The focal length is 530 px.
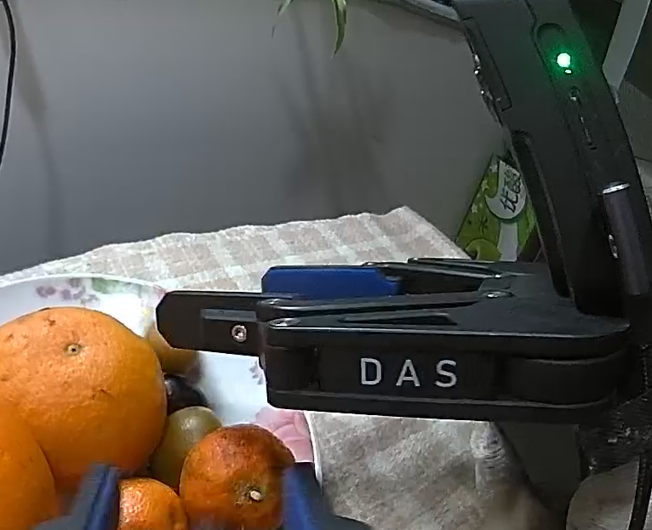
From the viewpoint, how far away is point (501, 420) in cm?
10.3

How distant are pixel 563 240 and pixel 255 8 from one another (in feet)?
1.339

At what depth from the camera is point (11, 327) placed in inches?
6.08

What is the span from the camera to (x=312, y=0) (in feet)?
1.520

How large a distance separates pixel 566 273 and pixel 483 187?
29.56 inches

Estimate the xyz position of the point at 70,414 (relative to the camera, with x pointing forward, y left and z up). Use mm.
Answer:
(140, 77, -45)

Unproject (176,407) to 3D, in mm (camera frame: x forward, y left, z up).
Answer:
(192, 57, -56)

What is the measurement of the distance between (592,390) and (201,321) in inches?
4.61

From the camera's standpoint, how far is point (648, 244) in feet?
0.337

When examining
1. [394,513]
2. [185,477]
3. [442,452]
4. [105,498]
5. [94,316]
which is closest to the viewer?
[105,498]

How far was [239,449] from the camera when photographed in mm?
151

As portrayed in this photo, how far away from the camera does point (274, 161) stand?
55.5 cm

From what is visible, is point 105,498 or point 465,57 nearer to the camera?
point 105,498

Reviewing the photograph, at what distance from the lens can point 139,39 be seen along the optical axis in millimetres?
385

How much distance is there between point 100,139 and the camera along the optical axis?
414mm

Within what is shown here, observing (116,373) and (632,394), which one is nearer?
(632,394)

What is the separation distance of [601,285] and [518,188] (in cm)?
72.1

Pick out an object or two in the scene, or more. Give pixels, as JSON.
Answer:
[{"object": "white floral plate", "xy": [8, 305]}]
